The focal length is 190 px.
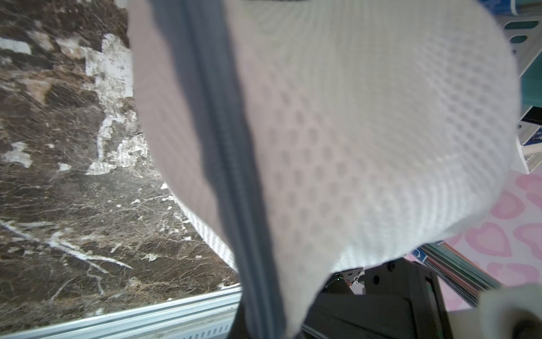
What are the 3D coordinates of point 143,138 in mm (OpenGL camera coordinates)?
(-103, 24, -162)

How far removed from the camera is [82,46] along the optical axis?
0.404 ft

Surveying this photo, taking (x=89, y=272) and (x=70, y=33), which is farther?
(x=89, y=272)

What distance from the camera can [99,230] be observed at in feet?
0.61

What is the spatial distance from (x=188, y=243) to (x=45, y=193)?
0.14 meters

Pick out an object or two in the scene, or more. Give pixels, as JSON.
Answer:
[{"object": "bag", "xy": [351, 117]}, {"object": "grey zipper band", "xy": [226, 146]}]

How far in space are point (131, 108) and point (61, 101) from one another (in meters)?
0.04

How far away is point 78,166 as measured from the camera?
0.15 meters

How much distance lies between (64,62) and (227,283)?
0.31 metres

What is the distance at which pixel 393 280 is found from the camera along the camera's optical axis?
0.410 feet

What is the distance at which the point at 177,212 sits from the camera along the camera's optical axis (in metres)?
0.21

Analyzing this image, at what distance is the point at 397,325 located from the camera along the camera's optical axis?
0.10 meters

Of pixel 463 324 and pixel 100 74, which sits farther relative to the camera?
pixel 100 74

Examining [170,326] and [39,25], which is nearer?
[170,326]

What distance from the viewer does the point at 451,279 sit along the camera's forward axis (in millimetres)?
376

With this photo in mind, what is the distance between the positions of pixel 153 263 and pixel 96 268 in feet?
0.17

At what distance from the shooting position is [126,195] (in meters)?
0.18

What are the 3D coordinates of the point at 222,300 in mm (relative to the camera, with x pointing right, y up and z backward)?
(-72, -207, -320)
